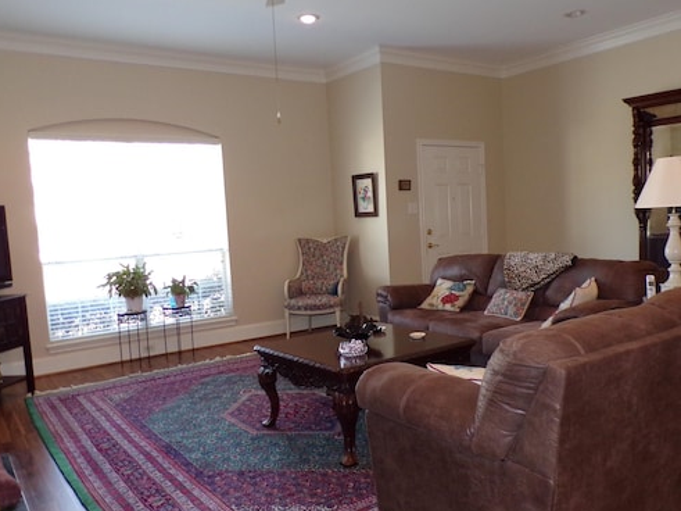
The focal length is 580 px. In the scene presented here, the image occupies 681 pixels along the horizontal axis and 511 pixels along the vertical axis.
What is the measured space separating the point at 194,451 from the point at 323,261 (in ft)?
10.5

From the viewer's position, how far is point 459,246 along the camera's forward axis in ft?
20.3

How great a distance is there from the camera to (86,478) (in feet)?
9.42

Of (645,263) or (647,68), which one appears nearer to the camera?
(645,263)

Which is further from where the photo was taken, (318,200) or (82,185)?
(318,200)

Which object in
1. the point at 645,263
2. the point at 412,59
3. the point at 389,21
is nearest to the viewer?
the point at 645,263

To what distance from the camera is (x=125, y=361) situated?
531 centimetres

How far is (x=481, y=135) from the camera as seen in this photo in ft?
20.7

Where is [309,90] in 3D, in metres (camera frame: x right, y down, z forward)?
(-0.32, -1.77, 6.27)

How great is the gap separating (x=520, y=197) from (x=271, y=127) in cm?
283

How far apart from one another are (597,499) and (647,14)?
4584 millimetres

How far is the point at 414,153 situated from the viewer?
19.0ft

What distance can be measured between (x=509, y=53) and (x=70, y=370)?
16.8 ft

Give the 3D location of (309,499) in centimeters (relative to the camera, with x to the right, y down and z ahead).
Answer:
(-13, 105, 249)

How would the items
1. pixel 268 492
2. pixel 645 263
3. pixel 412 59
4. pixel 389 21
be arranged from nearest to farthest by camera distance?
pixel 268 492, pixel 645 263, pixel 389 21, pixel 412 59

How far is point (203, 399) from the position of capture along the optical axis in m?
4.00

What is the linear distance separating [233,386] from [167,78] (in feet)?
9.82

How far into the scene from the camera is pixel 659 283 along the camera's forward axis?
361 centimetres

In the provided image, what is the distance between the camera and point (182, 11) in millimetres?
4383

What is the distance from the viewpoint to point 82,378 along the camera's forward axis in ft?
15.8

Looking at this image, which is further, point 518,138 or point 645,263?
point 518,138

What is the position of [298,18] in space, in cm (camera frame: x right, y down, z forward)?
(-32, -187, 461)

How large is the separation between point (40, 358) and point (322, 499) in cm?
351
